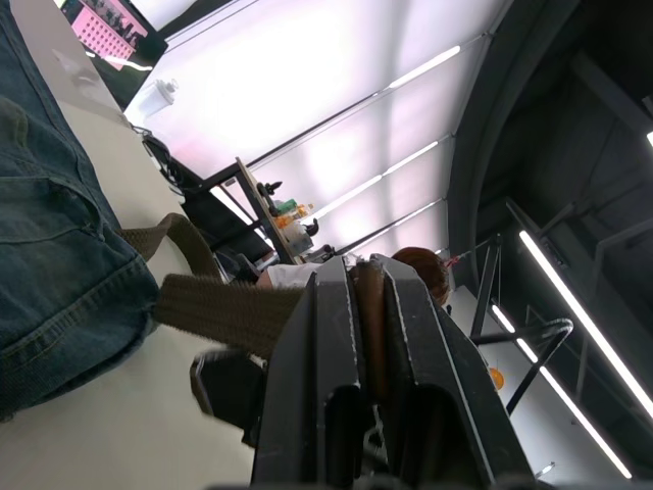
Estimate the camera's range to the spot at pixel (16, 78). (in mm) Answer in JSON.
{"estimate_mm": 336}
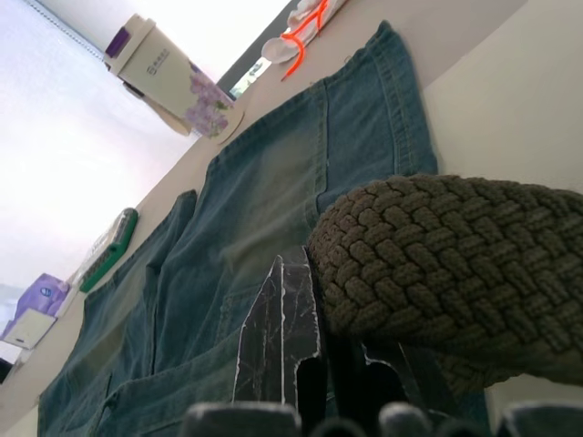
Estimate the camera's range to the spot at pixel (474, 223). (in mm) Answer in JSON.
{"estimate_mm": 66}
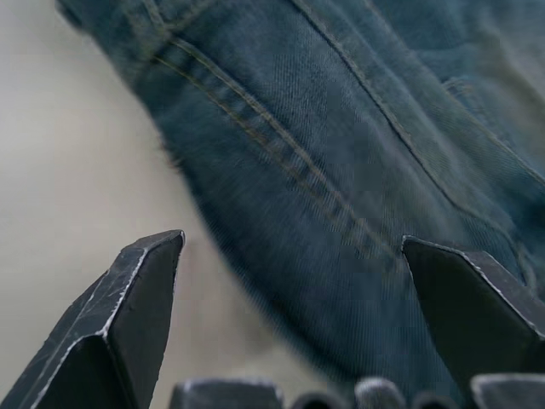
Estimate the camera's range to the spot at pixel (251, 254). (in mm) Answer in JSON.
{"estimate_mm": 103}
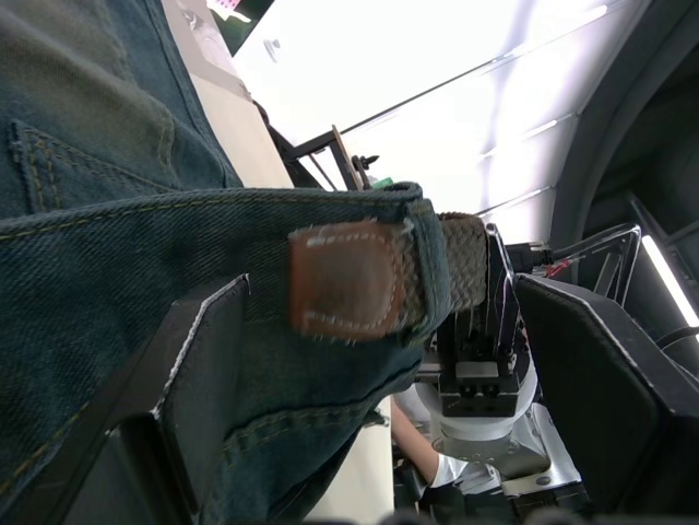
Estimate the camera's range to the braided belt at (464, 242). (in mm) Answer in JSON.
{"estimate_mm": 142}
